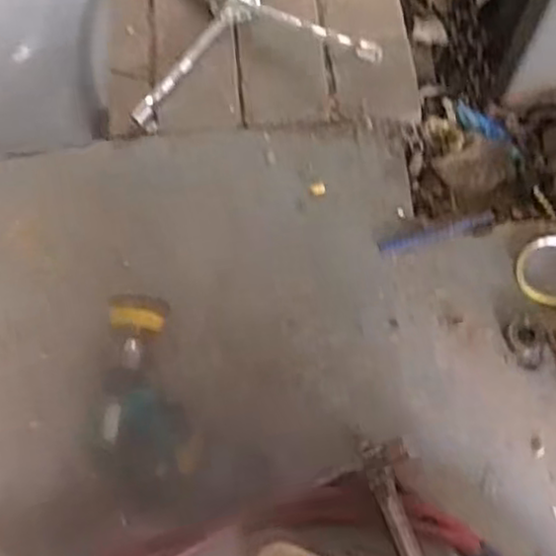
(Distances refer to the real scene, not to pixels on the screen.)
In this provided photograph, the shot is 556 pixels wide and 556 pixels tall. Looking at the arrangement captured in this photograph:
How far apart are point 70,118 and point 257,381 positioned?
50.2cm

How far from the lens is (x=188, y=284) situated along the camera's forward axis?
33.17 inches

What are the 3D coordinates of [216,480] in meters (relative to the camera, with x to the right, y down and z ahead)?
(-0.066, 0.217, 0.763)

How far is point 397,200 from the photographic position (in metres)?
0.866

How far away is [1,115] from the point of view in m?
0.349

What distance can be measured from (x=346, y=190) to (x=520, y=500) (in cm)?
40.6

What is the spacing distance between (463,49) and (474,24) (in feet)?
0.130

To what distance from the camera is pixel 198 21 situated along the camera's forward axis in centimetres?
95.3

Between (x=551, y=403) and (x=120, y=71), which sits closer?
(x=551, y=403)

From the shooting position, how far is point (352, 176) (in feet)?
2.872

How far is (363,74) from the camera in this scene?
89.8cm

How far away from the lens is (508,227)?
2.742 feet

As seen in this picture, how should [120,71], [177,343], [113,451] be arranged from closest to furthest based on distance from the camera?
[113,451] < [177,343] < [120,71]

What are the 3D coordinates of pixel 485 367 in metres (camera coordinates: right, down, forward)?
(0.238, 0.101, 0.805)

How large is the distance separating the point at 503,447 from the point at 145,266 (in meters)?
0.461

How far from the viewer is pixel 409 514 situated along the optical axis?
73.3cm

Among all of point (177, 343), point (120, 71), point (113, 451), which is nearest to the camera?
point (113, 451)

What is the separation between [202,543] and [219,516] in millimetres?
33

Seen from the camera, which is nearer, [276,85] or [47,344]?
[47,344]

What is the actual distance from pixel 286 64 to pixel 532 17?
31.1cm

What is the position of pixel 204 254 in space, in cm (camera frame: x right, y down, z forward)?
(-9.0, -3.1, 85.3)

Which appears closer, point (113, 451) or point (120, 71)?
point (113, 451)

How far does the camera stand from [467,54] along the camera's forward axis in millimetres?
969
